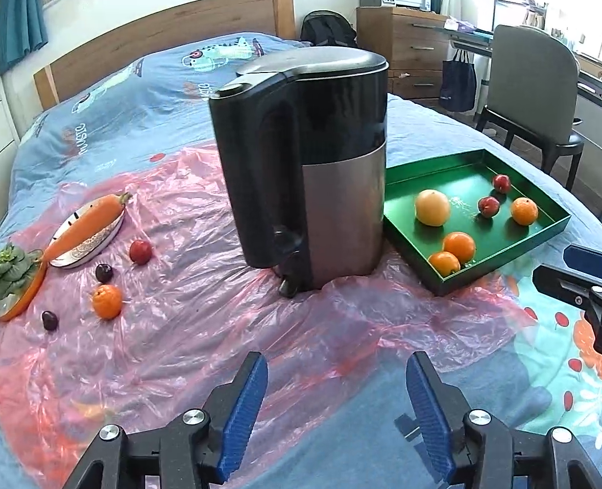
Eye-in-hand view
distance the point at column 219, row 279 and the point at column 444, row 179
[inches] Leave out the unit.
15.2
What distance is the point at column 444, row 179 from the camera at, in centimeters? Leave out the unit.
45.9
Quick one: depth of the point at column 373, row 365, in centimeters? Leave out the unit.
24.8
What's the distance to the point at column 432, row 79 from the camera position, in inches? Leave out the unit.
64.6
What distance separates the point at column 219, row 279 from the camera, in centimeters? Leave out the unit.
34.9
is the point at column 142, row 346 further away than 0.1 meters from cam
Yes.
